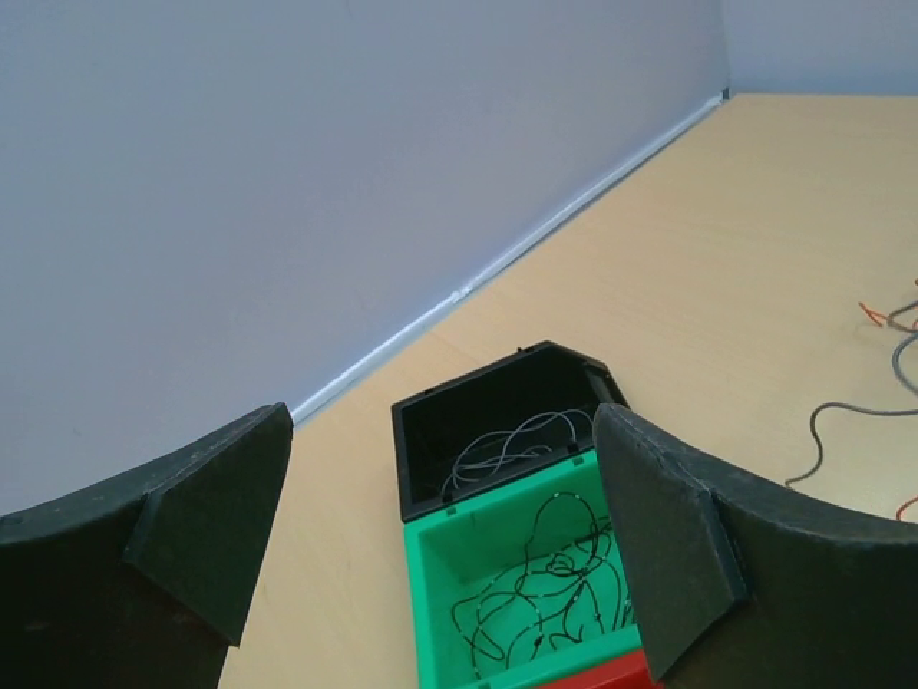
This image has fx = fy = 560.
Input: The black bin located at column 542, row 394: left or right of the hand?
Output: Right.
